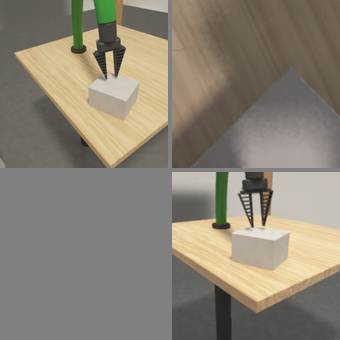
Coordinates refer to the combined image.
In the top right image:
Query: Find how much deeper pixel [265, 4] is than pixel [229, 137] in this image. Tell me briefly.
Result: 8.3 centimetres more distance.
Query: distance camera pixel [333, 84]
Answer in a sentence.
Result: That's 17.6 centimetres.
Query: which of pixel [238, 75] and pixel [307, 93] does the camera see from farther away
Tell me briefly.
Result: Pixel [238, 75], by depth.
Query: Pixel [307, 93] to pixel [265, 4], how far? Tell me briefly.
Result: Roughly 10.0 centimetres.
Query: Next, the distance between pixel [229, 137] and pixel [238, 75]. Tell me briefly.
Result: Looks like 8.8 centimetres.
Query: Please estimate how far pixel [333, 84] lies from pixel [320, 137]. Tell me briefly.
Result: Somewhere around 8.7 centimetres.
